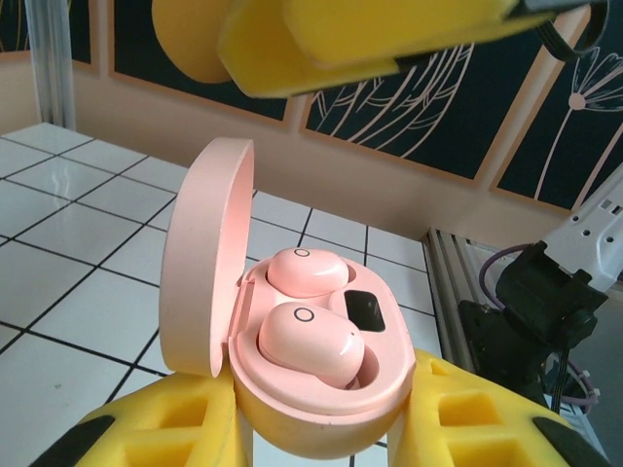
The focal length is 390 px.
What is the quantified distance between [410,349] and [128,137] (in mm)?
765

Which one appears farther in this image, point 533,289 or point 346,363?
point 533,289

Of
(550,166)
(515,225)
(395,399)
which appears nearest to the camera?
(395,399)

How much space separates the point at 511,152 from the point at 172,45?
1.944 ft

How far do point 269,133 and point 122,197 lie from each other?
0.891 feet

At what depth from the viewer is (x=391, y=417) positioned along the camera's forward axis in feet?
0.234

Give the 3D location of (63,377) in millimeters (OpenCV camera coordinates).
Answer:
(-198, 114, 306)

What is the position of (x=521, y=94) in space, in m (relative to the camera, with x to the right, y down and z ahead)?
(0.331, -0.221, 0.597)

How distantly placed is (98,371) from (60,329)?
6.0 centimetres

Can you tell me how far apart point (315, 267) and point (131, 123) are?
0.728m

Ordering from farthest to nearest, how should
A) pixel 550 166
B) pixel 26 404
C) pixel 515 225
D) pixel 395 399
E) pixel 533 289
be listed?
pixel 515 225 > pixel 550 166 > pixel 533 289 > pixel 26 404 > pixel 395 399

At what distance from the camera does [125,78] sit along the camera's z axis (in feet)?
2.204

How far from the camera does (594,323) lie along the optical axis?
35.4 cm

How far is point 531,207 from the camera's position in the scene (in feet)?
2.233

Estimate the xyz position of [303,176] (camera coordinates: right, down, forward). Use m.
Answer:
(-0.012, -0.109, 0.711)

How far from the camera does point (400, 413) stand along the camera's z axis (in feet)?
0.239

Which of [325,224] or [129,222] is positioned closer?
[129,222]

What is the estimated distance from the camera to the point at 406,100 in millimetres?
626

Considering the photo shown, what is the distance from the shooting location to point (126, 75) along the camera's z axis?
0.669 metres

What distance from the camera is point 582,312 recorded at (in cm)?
35.2

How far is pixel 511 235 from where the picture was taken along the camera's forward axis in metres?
0.711

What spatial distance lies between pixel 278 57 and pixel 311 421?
0.088 metres

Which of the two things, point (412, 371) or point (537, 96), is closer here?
point (412, 371)
